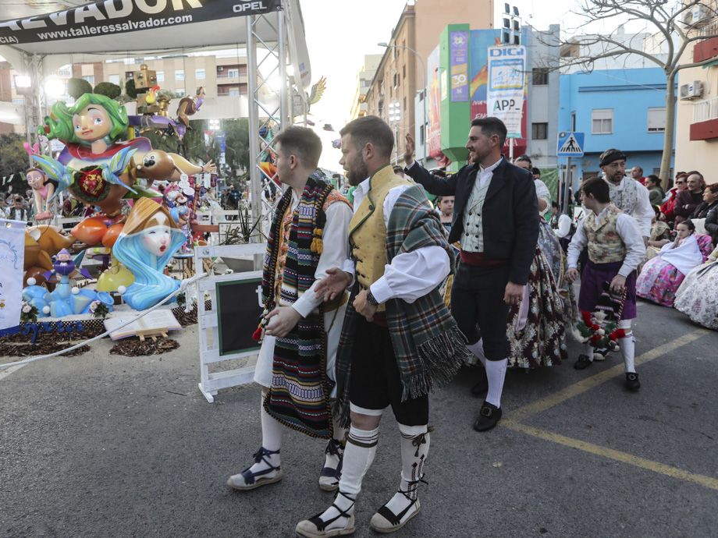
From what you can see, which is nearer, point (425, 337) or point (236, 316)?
point (425, 337)

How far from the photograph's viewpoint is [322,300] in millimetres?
2358

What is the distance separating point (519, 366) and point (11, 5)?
9.06 m

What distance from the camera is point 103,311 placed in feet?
20.0

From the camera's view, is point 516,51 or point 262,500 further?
point 516,51

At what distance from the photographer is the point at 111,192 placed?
7.05 meters

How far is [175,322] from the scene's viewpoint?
589cm

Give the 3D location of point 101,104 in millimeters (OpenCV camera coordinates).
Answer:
(-3552, -2279, 7384)

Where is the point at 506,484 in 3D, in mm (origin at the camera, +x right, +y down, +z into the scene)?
(779, 1138, 2868)

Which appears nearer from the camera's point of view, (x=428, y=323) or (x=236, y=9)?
(x=428, y=323)

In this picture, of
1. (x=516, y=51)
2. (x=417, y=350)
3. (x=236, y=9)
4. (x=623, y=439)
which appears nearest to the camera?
(x=417, y=350)

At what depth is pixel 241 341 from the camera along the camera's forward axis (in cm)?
428

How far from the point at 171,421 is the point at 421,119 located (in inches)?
1387

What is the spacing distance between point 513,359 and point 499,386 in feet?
2.24

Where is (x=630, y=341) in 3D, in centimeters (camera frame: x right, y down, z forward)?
(215, 58, 434)

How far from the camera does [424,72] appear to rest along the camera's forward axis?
3501 cm

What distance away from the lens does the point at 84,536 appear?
2.41 meters

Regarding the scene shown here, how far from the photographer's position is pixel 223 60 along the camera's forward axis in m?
70.5

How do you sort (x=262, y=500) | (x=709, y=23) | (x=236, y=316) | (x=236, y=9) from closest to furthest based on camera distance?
(x=262, y=500), (x=236, y=316), (x=236, y=9), (x=709, y=23)

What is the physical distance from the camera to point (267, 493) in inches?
109

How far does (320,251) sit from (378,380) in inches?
24.4

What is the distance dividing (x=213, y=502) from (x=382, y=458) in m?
1.00

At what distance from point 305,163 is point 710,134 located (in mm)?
20187
